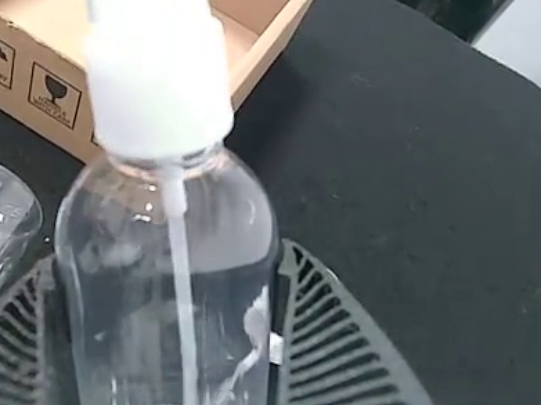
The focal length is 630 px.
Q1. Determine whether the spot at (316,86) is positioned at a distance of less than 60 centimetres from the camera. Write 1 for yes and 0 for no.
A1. 1

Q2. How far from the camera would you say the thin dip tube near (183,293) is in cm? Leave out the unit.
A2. 10.3

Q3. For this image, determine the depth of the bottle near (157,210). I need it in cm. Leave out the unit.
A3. 9.9

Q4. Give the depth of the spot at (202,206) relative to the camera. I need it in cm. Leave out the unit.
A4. 10.0

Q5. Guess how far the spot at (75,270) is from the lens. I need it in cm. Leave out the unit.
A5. 10.5

